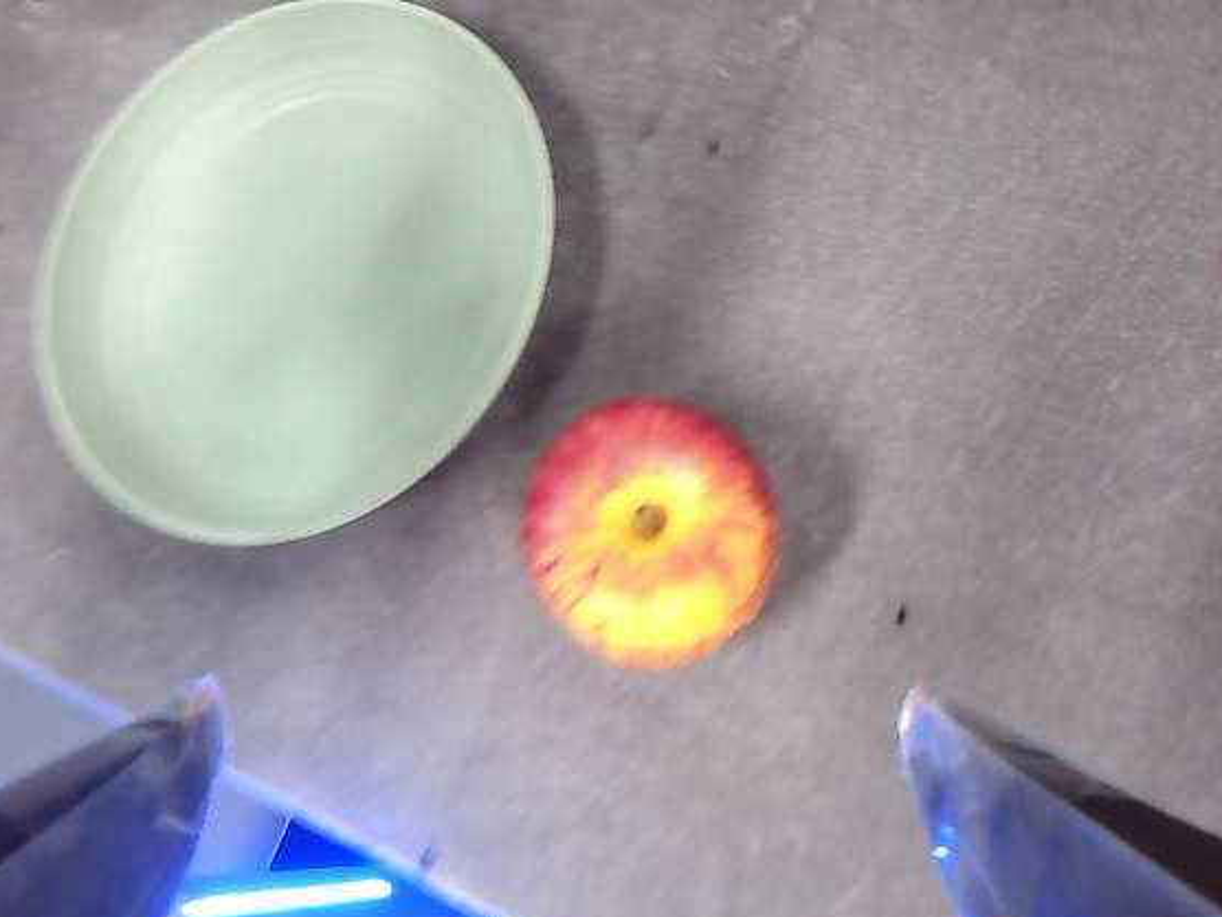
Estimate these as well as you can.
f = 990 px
(1) Would the NumPy slice img[:, :img.shape[1] // 2] include the green plate seen at (x=297, y=264)?
Solution: yes
(2) Facing the lens head-on, would the green plate seen at (x=297, y=264) be off to your left or right?
Solution: right
